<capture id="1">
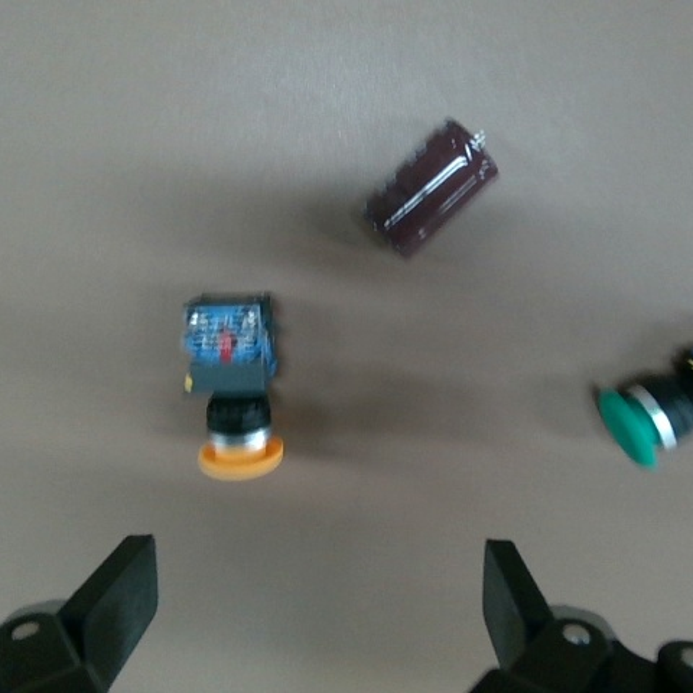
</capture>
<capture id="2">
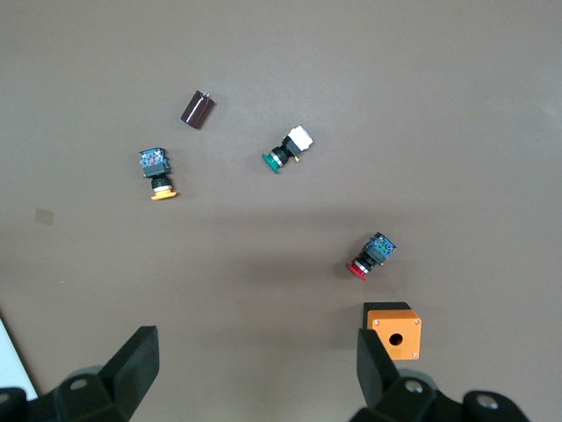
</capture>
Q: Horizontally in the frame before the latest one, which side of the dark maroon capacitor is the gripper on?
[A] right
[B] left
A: [B] left
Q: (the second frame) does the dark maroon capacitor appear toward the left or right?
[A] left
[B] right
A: [A] left
